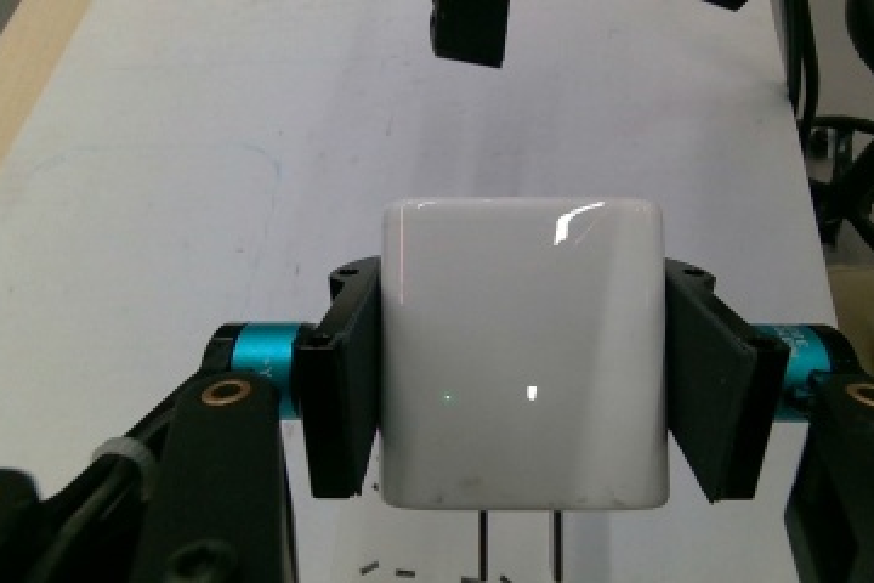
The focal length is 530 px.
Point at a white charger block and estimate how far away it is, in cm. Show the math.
Pixel: (523, 278)
Opposite edges: (524, 200), (524, 508)
Apparent span = 508 - 200 = 308 px
Actual span ≈ 5.2 cm
Depth = focal length × actual span / apparent span = 530 × 5.2 / 308 = 8.9 cm
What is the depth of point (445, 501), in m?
0.089
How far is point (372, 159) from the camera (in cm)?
31.9
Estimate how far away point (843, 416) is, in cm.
6.5
